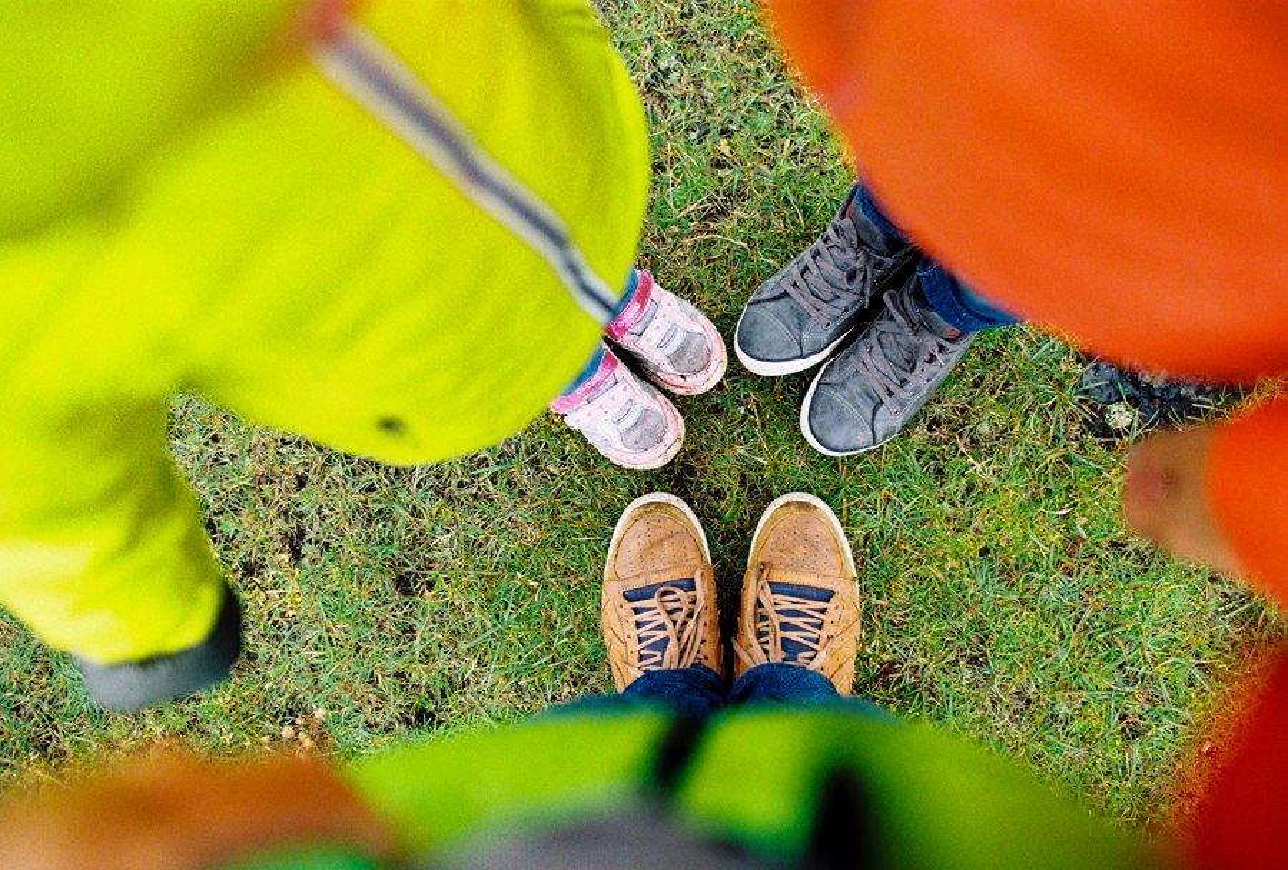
The estimated width of the muddy shoe located at column 800, row 593 is four inches.
The breadth of the brown sneaker located at column 659, row 593 is about four inches.
Measured from the camera, the gray suede sneaker located at column 819, row 295 is thirty-five inches away.
The child's sneaker located at column 623, row 417 is roughly three inches across.
